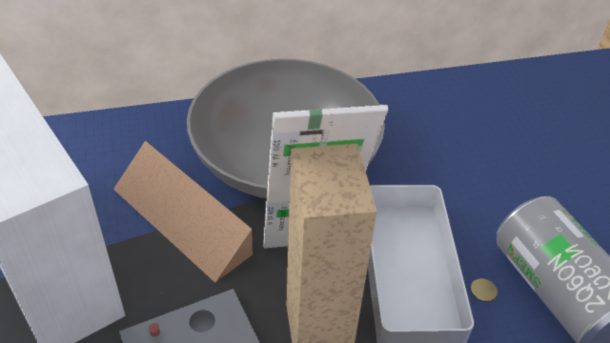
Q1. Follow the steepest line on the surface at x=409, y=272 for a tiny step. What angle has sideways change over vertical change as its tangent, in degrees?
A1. 90

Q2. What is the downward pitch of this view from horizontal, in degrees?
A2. 46

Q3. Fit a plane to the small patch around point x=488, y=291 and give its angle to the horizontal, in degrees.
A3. 0

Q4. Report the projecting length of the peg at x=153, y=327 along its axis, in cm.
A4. 0.7

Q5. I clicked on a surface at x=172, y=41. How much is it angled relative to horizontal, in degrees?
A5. 90

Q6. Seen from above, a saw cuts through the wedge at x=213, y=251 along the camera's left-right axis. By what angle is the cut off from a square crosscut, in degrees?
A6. 48

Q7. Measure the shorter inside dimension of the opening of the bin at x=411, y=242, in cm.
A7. 7.1

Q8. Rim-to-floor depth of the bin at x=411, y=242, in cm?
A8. 2.9

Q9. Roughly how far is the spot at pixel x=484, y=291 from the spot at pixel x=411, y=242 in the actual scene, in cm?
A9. 7.9

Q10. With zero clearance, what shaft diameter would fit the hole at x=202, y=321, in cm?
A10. 2.1

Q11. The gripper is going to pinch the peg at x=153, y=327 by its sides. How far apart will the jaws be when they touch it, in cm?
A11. 0.9

